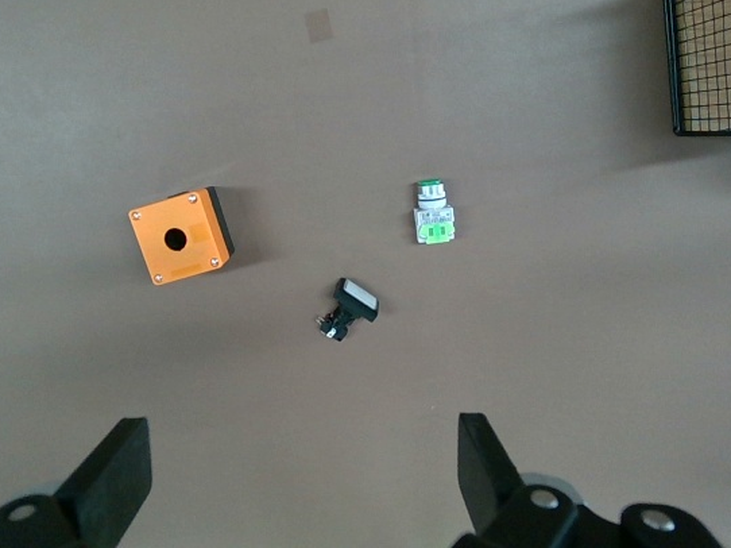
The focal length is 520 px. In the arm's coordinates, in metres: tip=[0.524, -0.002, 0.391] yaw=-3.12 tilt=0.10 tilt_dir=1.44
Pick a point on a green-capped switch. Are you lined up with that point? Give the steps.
Green-capped switch: pixel (433, 213)
Going straight down, the gripper lands at: (336, 218)
Error right in the image ≈ 0.099 m
Error up in the image ≈ 0.007 m
Image right, in the arm's axes = (cos(yaw), sin(yaw)) = (cos(-3.12), sin(-3.12)) = (-1.000, -0.022)
Image up, in the arm's axes = (-sin(yaw), cos(yaw)) = (0.022, -1.000)
Move = error right × image right + error up × image up = 0.099 × (-1.000, -0.022) + 0.007 × (0.022, -1.000) = (-0.099, -0.009) m
Target = tip + move = (0.524, -0.002) + (-0.099, -0.009) = (0.425, -0.011) m
Distance to move = √((-0.099)² + (-0.009)²) = 0.099 m
Lined up (within 0.02 m)? 0.099 ≥ 0.02, so no
